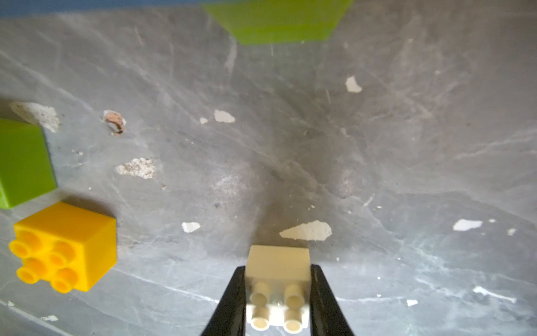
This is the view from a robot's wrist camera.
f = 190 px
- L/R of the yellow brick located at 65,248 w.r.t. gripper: Left.
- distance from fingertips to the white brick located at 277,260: 0.9 centimetres.
